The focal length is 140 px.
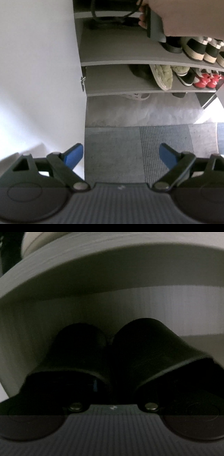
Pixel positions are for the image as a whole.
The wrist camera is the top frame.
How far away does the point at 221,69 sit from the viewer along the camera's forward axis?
1.545ft

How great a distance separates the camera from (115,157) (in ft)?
1.968

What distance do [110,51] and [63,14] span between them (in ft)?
0.865

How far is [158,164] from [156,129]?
182 millimetres

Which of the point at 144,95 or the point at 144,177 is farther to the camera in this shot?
the point at 144,95

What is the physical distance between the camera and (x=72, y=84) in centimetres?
35.7

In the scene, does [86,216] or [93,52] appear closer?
[86,216]

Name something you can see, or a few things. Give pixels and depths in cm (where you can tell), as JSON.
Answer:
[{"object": "black shoe", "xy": [172, 46], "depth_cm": 45.9}, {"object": "white shoe", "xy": [136, 97], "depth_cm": 77.1}, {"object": "white wall", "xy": [21, 64]}, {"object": "floor mat", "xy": [116, 150], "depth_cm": 61.9}]

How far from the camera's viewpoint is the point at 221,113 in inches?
29.74

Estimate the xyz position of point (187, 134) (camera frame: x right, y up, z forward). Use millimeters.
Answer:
(415, -123, 676)

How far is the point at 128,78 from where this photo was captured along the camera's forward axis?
61.2cm

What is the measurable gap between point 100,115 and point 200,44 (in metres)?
0.579

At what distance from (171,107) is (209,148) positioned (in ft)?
1.126

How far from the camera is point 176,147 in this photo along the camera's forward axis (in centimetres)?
63.8

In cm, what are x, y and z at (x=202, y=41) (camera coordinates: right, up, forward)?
(33.9, 27.8, 39.7)

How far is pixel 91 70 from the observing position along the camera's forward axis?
0.628m

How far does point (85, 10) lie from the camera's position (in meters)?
0.283
